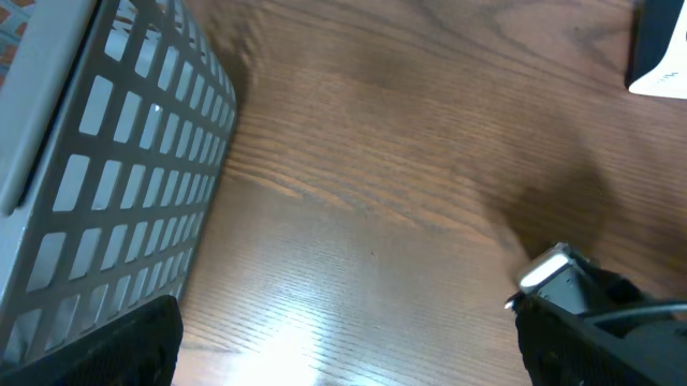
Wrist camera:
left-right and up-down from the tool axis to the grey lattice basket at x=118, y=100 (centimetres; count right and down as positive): [-11.2, -3.8]
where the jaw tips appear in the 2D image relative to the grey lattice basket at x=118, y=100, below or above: below
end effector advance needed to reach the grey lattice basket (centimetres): 10.4
